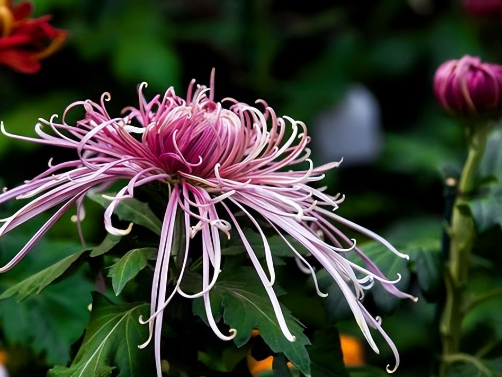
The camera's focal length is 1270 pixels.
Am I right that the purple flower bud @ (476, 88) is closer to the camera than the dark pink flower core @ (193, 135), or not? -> no
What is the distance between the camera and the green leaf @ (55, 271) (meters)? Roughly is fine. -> The camera is 0.46 m from the green leaf @ (55, 271).
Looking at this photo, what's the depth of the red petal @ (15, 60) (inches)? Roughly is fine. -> 22 in or so.
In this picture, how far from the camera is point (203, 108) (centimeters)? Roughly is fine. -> The depth is 47 cm.
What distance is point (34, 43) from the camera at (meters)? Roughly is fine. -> Somewhere near 0.59 m.
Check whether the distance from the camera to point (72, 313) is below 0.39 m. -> no
